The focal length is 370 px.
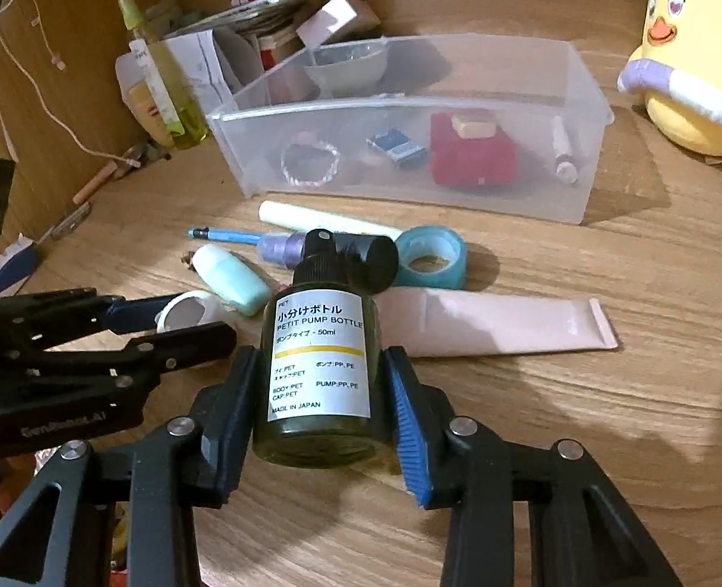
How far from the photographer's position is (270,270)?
0.223 m

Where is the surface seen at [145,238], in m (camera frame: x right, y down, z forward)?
(-0.189, -0.047, 0.283)

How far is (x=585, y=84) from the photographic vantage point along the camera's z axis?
6.85 inches

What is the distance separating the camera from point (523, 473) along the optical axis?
0.070 metres

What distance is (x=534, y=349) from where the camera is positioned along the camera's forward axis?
0.148 m

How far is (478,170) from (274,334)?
150 mm

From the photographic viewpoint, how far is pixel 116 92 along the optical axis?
1.273ft

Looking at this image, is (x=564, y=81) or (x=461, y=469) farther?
(x=564, y=81)

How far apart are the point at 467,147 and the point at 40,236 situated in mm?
515

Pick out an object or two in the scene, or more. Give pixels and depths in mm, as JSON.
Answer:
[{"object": "translucent plastic storage bin", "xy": [586, 157], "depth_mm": 158}]

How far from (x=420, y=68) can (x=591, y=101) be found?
0.180 metres

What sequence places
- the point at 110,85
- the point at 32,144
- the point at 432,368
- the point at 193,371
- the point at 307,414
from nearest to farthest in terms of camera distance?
the point at 307,414 < the point at 432,368 < the point at 193,371 < the point at 32,144 < the point at 110,85

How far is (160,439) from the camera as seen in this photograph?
0.069m

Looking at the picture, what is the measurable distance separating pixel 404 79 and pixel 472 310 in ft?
0.837

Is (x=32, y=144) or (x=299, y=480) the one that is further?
(x=32, y=144)

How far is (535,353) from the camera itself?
154 mm

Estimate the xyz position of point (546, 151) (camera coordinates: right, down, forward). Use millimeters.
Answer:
(100, -72, 165)

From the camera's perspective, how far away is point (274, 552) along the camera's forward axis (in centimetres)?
11.8
